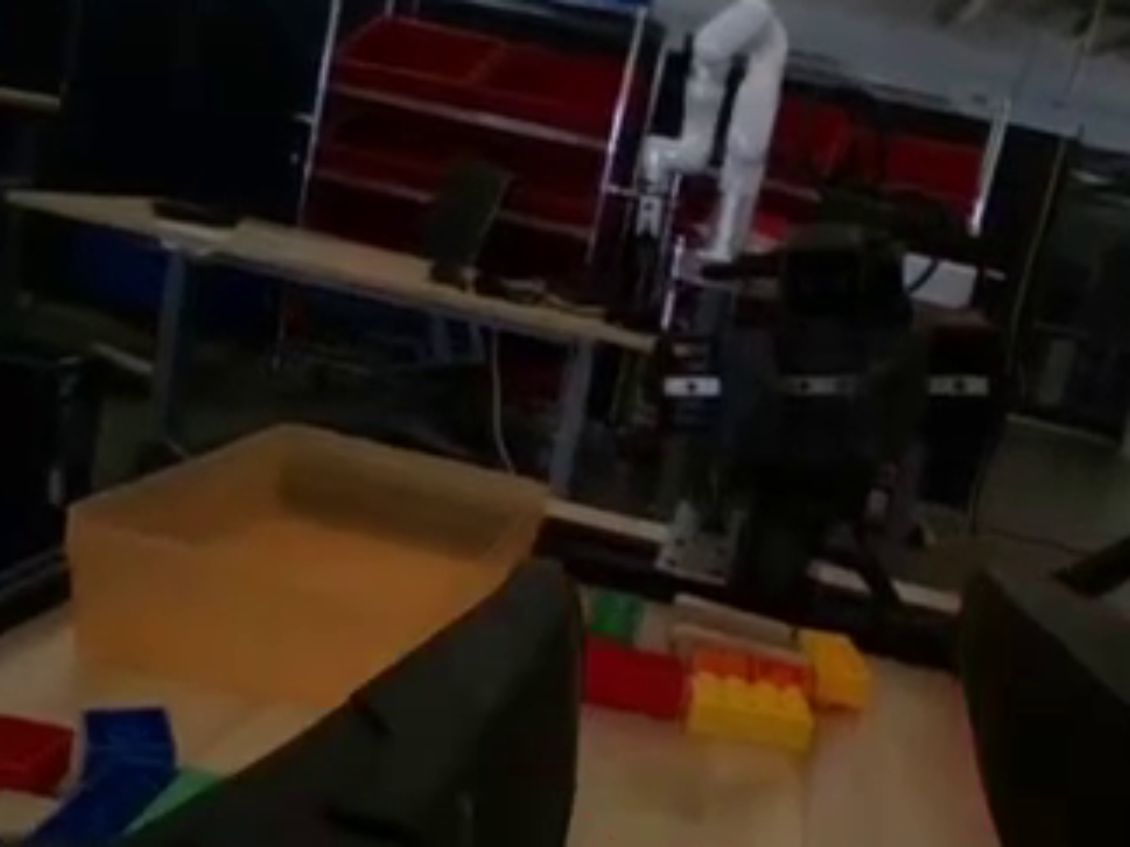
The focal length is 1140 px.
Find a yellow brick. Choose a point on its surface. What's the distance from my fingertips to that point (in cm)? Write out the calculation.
Where the fingertips would meet: pixel (787, 622), depth ≈ 11.0 cm
Yellow brick: pixel (750, 712), depth ≈ 58.2 cm
Forward = object depth − fingertip depth = 58.2 − 11.0 = 47.2 cm
Right of the fingertips ≈ 2.5 cm
Down from the fingertips ≈ 12.9 cm
Straight-line distance = √(forward² + right² + down²) = √(47.2² + 2.5² + 12.9²) = 49.0 cm
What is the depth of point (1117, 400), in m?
4.83
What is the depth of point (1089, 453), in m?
4.81
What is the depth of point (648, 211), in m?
2.95
